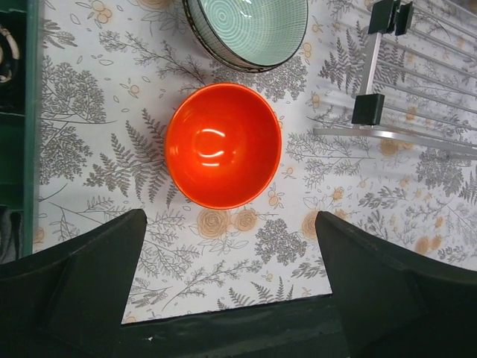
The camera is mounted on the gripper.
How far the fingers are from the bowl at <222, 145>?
around 152 millimetres

